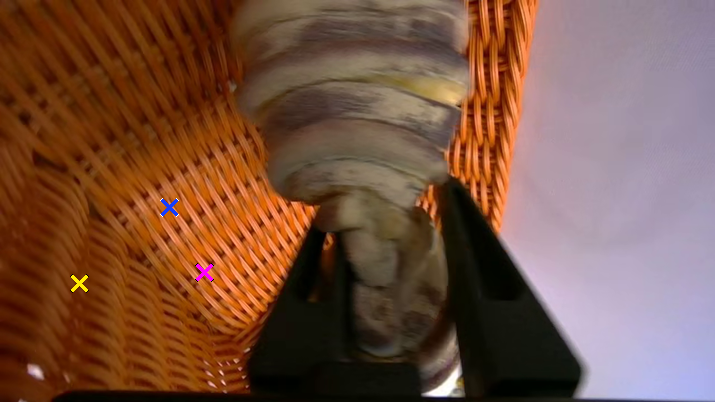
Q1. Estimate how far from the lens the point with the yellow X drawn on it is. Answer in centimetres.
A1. 10.0 centimetres

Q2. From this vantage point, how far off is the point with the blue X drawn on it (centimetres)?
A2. 14.2 centimetres

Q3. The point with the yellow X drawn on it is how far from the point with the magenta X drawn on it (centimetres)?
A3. 6.6 centimetres

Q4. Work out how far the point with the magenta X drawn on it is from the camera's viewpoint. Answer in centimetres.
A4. 16.5 centimetres

